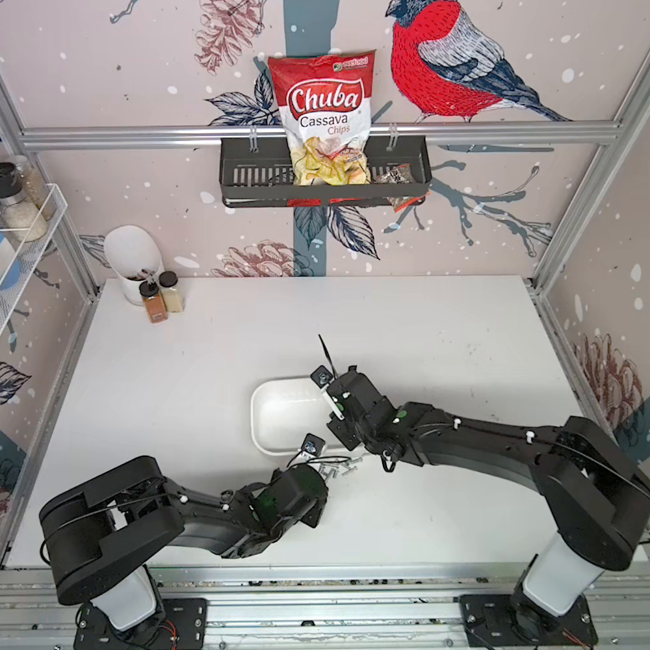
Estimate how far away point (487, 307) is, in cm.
119.0
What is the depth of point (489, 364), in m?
1.080
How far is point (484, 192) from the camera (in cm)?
110.9
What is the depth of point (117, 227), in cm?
111.3
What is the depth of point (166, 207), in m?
1.115
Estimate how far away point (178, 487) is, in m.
0.543
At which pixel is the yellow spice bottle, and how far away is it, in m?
(170, 290), 1.121 m
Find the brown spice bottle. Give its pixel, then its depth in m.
(156, 310), 1.129 m
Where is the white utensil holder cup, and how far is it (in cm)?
(132, 252), 112.9 cm
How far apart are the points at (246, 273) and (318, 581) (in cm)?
75.2
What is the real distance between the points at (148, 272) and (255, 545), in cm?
75.6
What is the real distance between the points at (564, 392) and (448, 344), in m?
0.262
